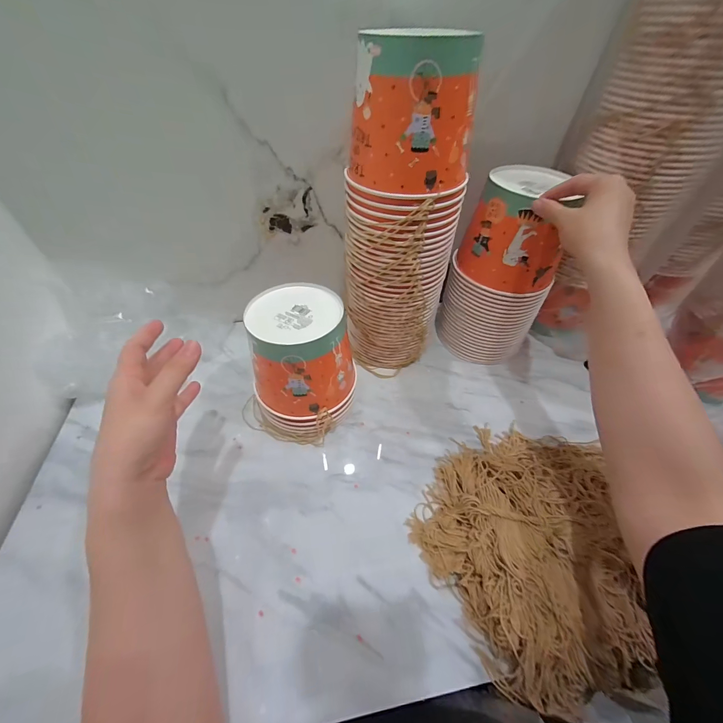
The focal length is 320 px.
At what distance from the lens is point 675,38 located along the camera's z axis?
0.346 meters

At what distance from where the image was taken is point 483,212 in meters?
0.465

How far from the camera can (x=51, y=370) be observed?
484mm

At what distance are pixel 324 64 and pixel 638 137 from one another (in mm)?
406

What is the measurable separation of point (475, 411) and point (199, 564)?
44.4cm

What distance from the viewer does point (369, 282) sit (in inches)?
18.89

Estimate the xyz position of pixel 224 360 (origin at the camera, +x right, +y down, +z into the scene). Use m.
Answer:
(-0.255, -0.002, 0.598)

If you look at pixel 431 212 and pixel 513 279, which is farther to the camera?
pixel 513 279

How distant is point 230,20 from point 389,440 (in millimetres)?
561

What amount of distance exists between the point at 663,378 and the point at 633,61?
1.293ft

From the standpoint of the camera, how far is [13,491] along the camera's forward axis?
0.426 metres

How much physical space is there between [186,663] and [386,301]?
1.480ft

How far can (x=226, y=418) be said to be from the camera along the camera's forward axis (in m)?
0.518

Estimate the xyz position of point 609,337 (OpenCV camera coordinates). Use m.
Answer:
(0.248, -0.024, 0.320)

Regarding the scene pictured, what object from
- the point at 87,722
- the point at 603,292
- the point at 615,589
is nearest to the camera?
the point at 87,722

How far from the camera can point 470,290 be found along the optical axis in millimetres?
521

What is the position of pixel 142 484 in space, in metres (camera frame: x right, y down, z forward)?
(-0.166, 0.093, 0.243)

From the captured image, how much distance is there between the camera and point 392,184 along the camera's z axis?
0.376 meters

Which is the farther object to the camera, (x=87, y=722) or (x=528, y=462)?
(x=528, y=462)

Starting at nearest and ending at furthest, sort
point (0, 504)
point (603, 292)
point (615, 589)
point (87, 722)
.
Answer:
1. point (87, 722)
2. point (603, 292)
3. point (615, 589)
4. point (0, 504)

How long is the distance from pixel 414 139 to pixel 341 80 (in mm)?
184

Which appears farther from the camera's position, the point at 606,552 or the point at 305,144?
the point at 305,144

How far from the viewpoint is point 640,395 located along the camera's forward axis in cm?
29.8
